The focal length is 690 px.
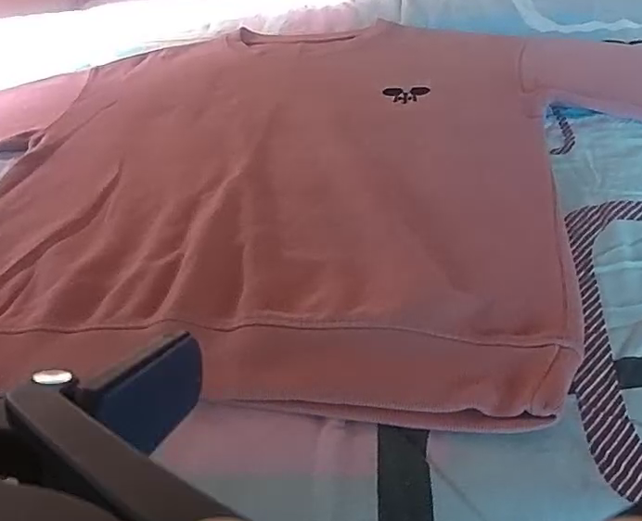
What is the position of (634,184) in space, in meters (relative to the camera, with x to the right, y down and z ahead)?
(0.237, -0.055, 0.485)

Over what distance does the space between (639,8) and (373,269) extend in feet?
1.857

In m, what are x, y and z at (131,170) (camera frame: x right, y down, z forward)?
(-0.178, -0.080, 0.623)

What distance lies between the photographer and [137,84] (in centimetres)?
77.6

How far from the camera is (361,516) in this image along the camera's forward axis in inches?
12.63

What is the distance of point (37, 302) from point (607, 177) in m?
0.446

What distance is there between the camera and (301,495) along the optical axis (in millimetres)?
336

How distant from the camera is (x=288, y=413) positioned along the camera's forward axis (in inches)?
14.90

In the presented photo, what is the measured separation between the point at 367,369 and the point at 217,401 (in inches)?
3.50

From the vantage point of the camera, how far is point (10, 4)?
160.6 cm

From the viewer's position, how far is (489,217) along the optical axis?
481mm

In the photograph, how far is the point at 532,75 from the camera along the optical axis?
25.42 inches

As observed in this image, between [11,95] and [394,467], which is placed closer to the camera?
[394,467]

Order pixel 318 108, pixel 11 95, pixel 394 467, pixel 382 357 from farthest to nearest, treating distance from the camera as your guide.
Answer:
pixel 11 95
pixel 318 108
pixel 382 357
pixel 394 467

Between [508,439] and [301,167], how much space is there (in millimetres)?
310

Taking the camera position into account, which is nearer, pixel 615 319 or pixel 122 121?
pixel 615 319

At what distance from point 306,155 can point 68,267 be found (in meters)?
0.224

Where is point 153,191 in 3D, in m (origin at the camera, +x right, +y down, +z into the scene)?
(-0.146, -0.057, 0.586)

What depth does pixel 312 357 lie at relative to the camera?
404 mm

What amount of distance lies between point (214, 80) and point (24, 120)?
23.7 centimetres

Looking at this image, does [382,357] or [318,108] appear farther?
[318,108]

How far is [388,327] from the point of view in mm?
412

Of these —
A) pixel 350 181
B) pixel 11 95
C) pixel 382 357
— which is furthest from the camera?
pixel 11 95
